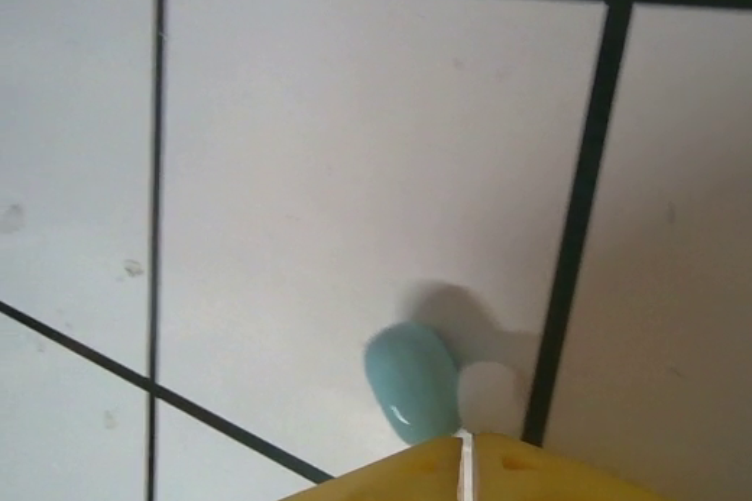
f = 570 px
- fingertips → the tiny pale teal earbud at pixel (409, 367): 0.7 in.
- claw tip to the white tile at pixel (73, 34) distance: 5.5 in.
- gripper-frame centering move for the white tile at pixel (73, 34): Left: 3.8 in, up: 2.3 in.
